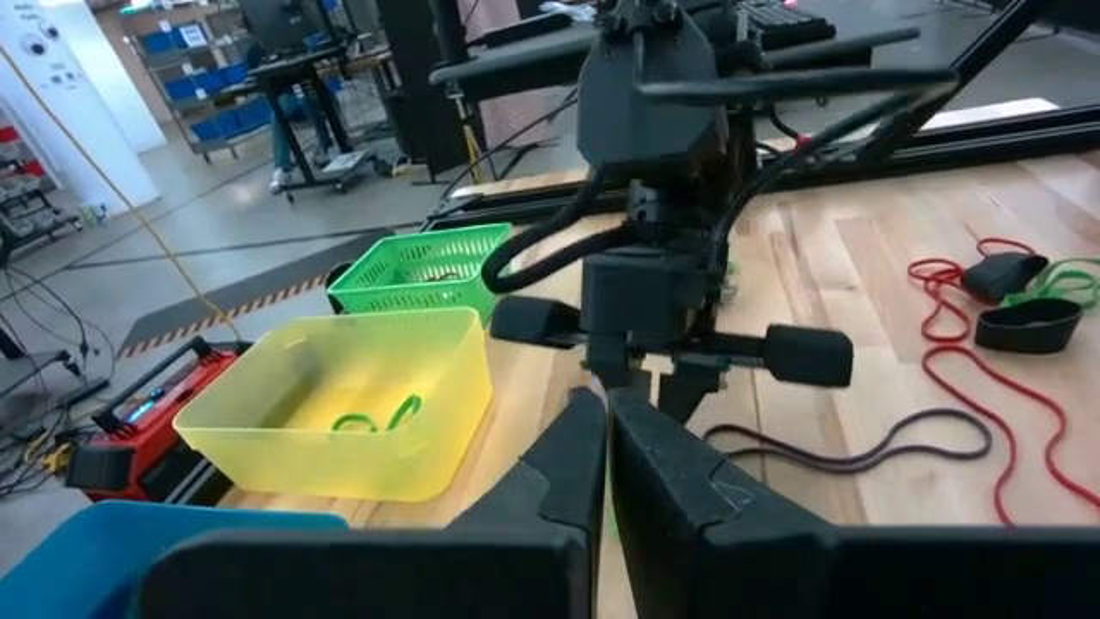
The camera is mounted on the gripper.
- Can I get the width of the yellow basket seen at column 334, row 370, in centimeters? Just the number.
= 20.4
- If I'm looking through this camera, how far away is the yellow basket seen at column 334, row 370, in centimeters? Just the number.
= 46.3
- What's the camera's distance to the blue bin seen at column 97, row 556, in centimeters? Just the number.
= 30.3
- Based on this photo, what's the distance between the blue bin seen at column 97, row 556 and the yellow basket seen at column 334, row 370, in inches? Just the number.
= 7.6
